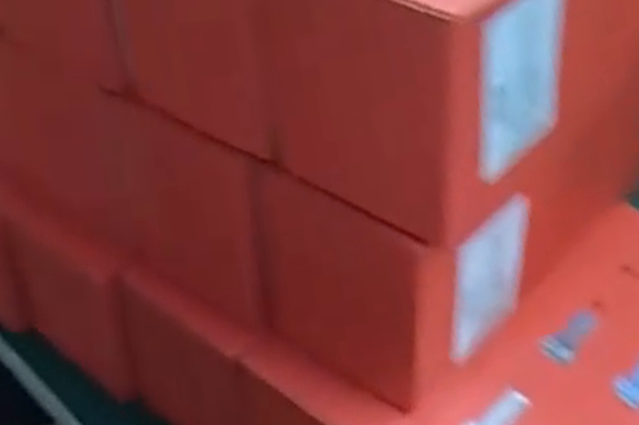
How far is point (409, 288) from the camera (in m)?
0.345
